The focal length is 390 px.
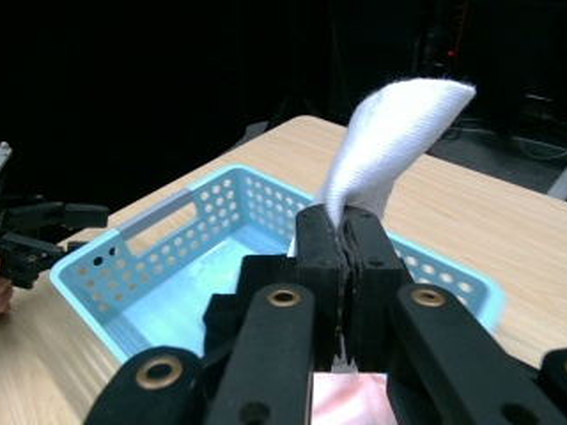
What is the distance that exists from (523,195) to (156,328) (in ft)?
1.492

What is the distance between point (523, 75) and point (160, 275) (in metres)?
1.538

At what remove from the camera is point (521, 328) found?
33.0cm

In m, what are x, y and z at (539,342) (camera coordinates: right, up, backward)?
(0.219, -0.111, -0.319)

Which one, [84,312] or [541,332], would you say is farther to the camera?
[541,332]

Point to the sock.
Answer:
(388, 140)

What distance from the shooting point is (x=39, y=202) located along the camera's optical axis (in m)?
0.390

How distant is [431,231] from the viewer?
436mm

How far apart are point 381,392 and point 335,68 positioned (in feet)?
5.074

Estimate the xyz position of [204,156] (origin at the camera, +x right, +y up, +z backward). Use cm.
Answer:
(-29.0, 20.7, -144.0)

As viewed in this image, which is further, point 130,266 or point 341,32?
point 341,32

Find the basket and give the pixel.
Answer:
[163,232]

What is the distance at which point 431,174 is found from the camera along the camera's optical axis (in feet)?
1.719

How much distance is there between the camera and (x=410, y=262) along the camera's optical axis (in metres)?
0.312

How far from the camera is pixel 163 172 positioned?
4.271ft

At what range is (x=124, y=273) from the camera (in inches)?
14.42

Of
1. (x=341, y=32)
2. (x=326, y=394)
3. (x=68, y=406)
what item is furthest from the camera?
(x=341, y=32)

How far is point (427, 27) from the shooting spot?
63.50 inches

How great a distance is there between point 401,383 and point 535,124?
84.66 inches
